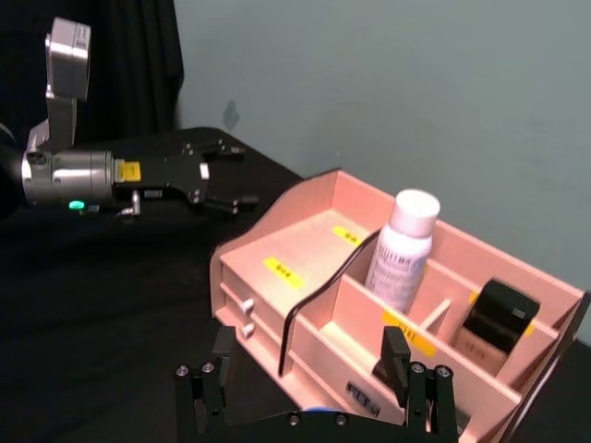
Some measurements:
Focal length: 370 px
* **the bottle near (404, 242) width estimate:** 42 mm
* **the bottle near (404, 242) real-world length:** 102 mm
